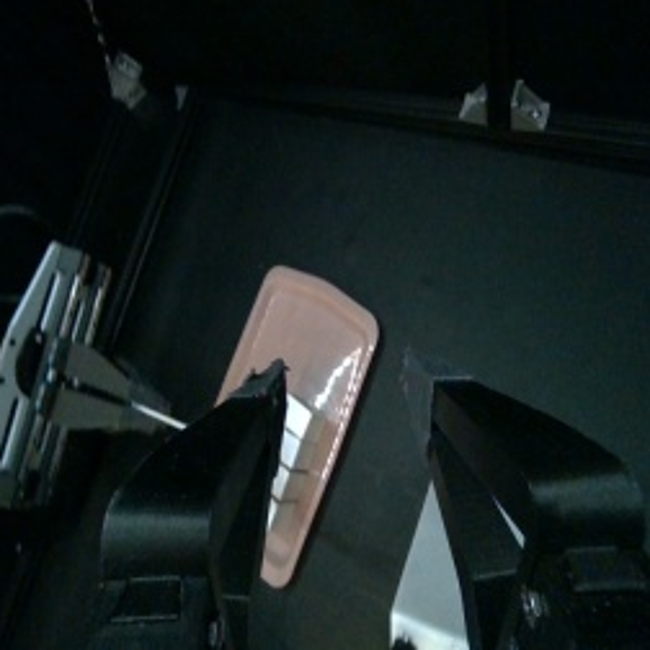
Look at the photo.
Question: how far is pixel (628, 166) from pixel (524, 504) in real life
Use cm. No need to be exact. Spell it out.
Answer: Thirty-seven centimetres.

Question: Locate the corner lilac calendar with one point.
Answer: Not in frame.

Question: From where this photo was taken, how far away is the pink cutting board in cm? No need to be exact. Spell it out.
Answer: Forty-five centimetres.

